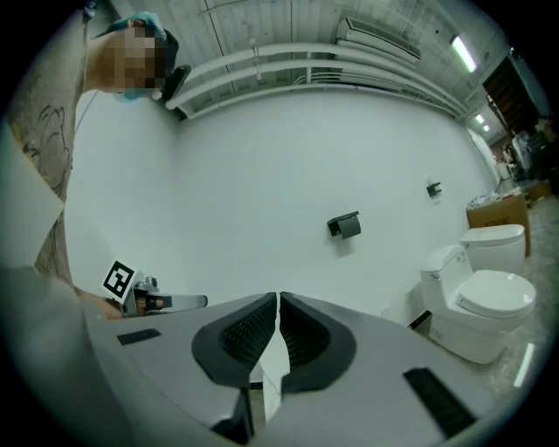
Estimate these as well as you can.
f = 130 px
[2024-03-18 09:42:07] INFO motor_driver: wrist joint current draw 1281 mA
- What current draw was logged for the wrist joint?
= The logged current draw was 1281 mA.
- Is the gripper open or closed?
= The gripper is closed or very nearly closed, with its two dark fingers meeting at the tips.
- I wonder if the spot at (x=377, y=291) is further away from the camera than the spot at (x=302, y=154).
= No
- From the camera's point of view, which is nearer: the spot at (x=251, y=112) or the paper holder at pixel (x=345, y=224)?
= paper holder at pixel (x=345, y=224)
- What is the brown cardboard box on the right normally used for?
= It is normally used for packing, storing or shipping things.
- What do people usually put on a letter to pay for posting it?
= A postage stamp
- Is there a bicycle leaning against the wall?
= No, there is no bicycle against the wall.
